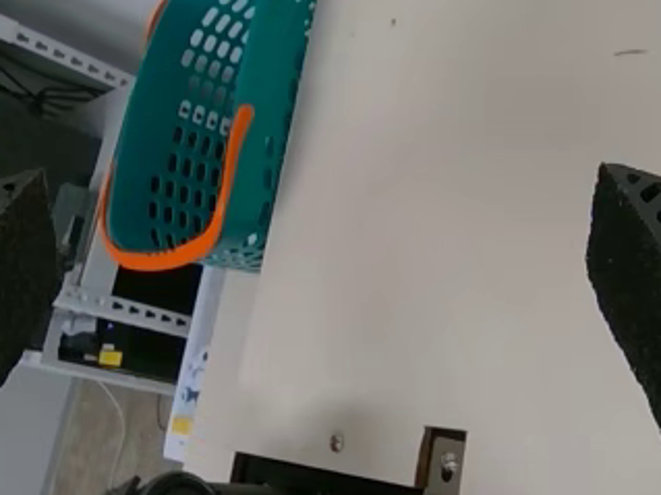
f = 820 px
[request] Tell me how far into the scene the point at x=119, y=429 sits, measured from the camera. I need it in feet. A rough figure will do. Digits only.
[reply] 8
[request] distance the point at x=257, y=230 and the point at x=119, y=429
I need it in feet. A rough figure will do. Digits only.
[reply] 6
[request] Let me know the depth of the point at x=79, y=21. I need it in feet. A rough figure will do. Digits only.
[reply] 5
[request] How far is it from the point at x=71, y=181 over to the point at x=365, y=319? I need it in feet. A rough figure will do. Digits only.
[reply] 3
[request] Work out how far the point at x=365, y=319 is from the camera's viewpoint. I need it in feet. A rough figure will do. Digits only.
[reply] 2
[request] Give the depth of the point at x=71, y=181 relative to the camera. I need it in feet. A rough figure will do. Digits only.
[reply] 5
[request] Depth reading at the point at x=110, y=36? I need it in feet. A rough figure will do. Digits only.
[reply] 5
